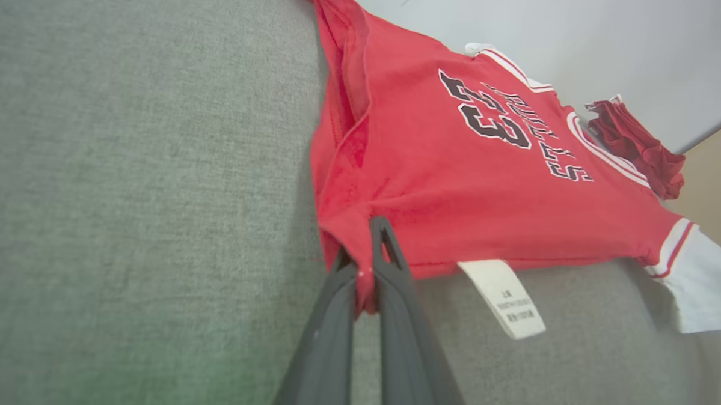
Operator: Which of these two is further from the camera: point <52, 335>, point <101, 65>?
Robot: Point <101, 65>.
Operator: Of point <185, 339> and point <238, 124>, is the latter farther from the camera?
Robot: Yes.
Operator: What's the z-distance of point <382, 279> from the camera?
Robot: 7.7 cm.
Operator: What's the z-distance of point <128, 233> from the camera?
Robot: 10.0 cm.
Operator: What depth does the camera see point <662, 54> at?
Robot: 69.2 cm.
